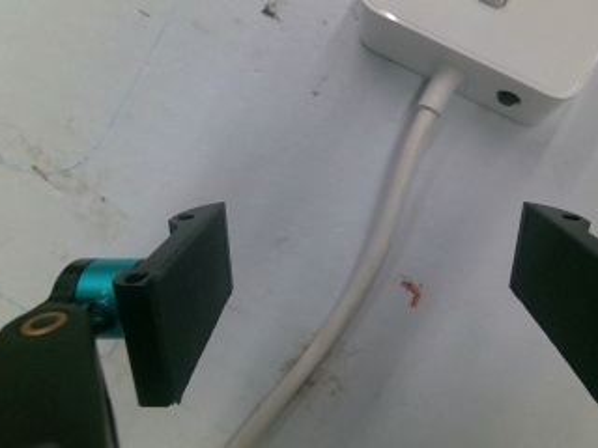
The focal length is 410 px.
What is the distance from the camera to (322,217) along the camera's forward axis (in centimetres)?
17.2

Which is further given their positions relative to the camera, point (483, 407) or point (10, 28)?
point (10, 28)

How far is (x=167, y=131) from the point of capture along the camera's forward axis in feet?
0.611

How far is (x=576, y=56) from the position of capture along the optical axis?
0.131 m

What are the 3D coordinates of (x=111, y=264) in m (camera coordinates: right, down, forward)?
(-0.038, 0.008, 0.085)

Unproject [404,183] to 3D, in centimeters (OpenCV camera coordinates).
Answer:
(4.3, -1.6, 16.1)

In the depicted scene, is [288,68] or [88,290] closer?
[88,290]

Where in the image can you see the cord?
(380, 252)

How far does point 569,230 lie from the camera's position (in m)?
0.083

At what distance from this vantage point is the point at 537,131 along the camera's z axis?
158mm

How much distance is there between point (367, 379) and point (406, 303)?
35 mm

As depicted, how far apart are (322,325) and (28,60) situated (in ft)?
0.599

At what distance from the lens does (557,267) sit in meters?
0.086

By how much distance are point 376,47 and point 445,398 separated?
0.147m

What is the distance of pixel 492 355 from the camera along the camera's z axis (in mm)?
156

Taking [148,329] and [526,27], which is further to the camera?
[526,27]

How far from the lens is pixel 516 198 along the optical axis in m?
0.158

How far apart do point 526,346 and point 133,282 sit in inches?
5.89
